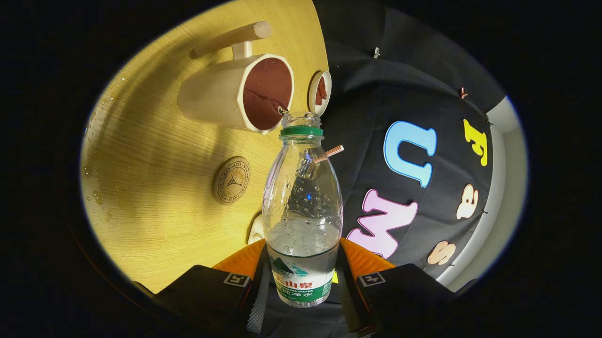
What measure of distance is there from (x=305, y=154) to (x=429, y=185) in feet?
2.425

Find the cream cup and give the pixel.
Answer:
[237, 91]

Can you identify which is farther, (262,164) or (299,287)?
(262,164)

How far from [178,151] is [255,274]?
172mm

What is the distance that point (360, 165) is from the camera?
62.8cm

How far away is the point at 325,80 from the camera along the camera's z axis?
0.523 meters

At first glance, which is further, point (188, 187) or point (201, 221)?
point (201, 221)

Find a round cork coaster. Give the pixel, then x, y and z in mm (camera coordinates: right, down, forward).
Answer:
(231, 180), at (-126, 11, 243)

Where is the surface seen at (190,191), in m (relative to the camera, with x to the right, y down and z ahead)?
(-0.156, 0.026, 0.168)

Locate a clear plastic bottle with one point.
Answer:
(302, 206)

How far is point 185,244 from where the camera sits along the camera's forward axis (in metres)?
0.159

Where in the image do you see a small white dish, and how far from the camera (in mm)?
[320,92], 530 mm

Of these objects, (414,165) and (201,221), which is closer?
(201,221)

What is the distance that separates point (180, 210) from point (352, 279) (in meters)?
0.215

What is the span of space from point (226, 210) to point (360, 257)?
0.795 ft

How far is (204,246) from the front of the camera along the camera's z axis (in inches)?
8.07

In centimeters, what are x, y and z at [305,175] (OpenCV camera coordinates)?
(0.1, 0.0, 9.7)

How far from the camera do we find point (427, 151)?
1.829 feet

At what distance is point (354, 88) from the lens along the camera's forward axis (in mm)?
683

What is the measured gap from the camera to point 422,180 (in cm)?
55.8

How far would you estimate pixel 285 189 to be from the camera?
98 millimetres

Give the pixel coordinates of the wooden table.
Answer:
[155, 188]
